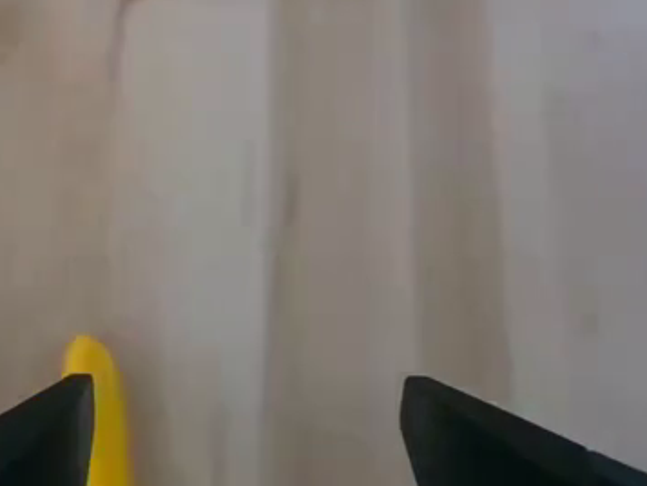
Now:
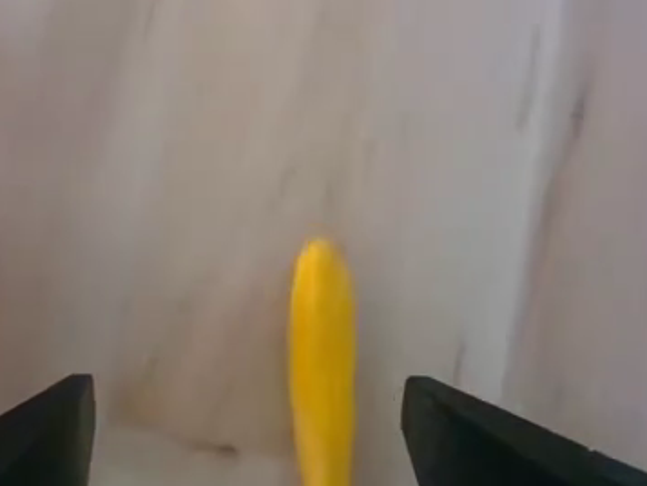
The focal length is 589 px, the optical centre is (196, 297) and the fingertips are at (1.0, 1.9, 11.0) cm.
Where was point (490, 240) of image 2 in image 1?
[230, 324]
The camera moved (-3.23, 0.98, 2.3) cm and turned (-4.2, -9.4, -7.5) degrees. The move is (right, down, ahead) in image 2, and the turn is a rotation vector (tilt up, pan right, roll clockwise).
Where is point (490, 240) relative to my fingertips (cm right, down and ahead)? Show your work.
Same point in image 1: (230, 324)
Lens distortion: small
With the camera's turn undone = (230, 324) rotated by (4.2, 9.4, 7.5) degrees = (327, 292)
Disparity in x = 327 − 490 = -163 px
Pixels from centre = 327 − 196 = 131 px
Depth = (focal length × move right − pixels from centre × move ahead) ÷ disparity = (589 × (-3.23) − 131 × 2.3) ÷ (-163) = (-1902.47 − 301.3) ÷ (-163) = -2203.77 ÷ (-163) = 13.5 cm
Right of the camera = (x − centre x) × depth ÷ focal length = (490 − 196) × 13.5 ÷ 589 = 6.7 cm
Down from the camera = (y − centre y) × depth ÷ focal length = (240 − 297) × 13.5 ÷ 589 = -1.3 cm
Offset = (right, down, depth) − fingertips = (6.7, -1.3, 13.5) − (1.0, 1.9, 11.0) = (5.7, -3.2, 2.5) cm
Between the fingers? no
